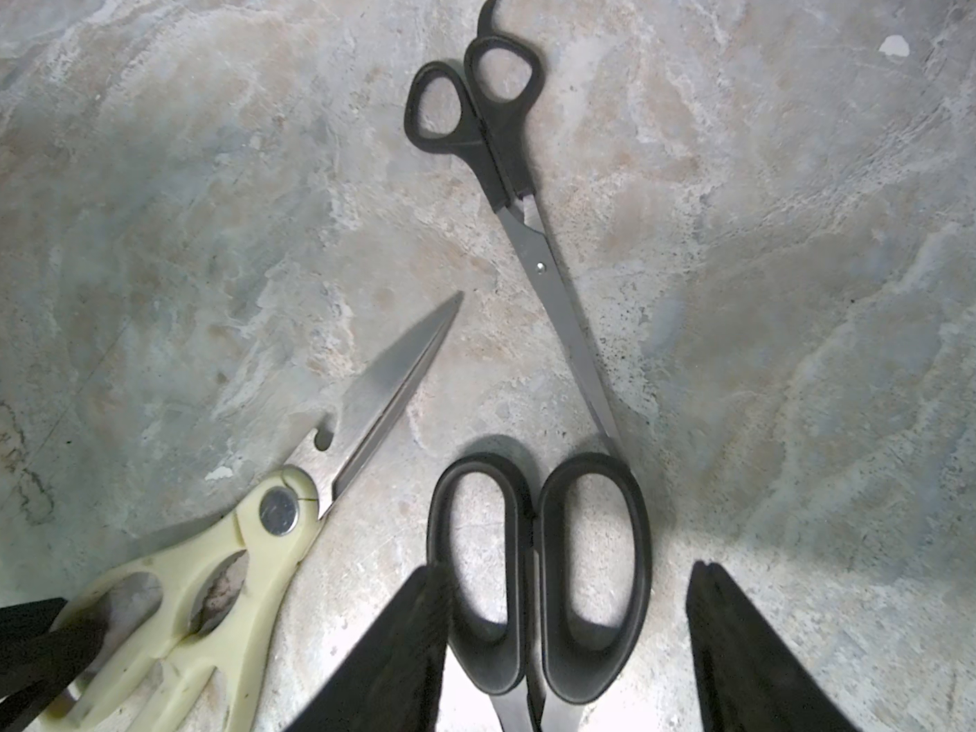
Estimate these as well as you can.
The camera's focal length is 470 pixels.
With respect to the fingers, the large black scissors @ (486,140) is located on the left.
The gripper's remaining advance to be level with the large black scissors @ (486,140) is 111 mm.
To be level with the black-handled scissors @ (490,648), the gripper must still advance 26 mm.
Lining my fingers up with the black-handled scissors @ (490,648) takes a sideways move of 22 mm to the left.
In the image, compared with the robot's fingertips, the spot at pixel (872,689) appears lower.
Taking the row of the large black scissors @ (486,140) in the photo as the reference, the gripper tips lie below it.
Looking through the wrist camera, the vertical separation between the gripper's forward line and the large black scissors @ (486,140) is 68 mm up.
